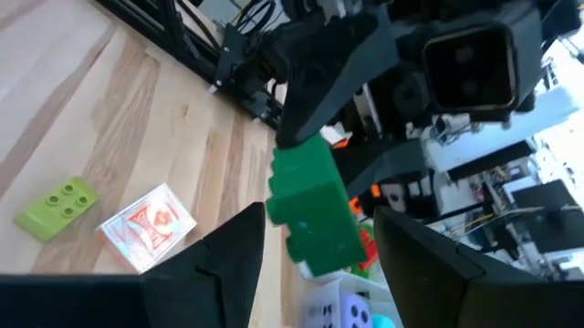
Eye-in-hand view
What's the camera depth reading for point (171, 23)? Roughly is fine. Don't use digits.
Four hundred fifty-six millimetres

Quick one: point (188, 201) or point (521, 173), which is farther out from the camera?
Point (521, 173)

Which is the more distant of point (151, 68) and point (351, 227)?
Point (151, 68)

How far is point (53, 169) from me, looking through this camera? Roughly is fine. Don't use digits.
Two hundred ninety-six millimetres

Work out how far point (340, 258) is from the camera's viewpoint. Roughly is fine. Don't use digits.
Eighty-nine millimetres

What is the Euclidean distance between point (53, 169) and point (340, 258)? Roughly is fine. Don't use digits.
Three hundred thirty millimetres

